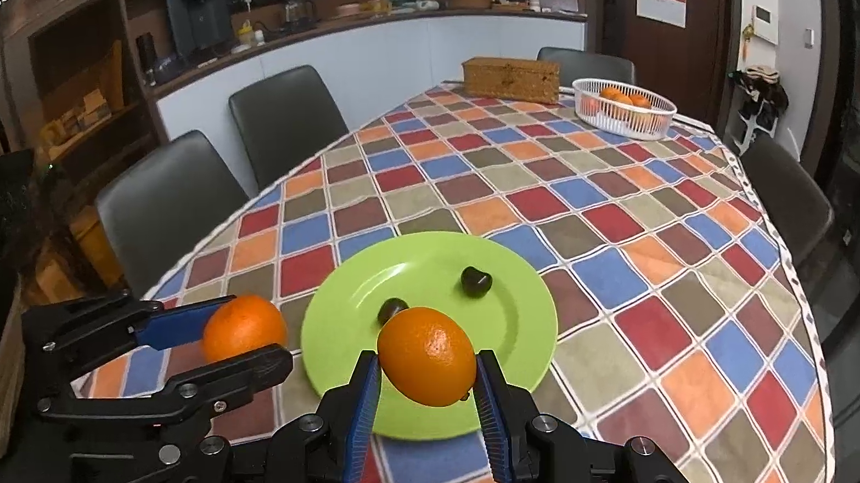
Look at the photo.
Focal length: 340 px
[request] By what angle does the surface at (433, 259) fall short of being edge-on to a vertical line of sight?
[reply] 70°.
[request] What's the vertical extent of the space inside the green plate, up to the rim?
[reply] 0.015 metres.
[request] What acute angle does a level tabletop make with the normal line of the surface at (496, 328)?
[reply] 84°.
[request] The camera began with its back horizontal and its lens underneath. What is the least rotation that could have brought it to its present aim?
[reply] 51°.
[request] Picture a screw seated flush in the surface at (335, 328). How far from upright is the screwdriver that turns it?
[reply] 19°.
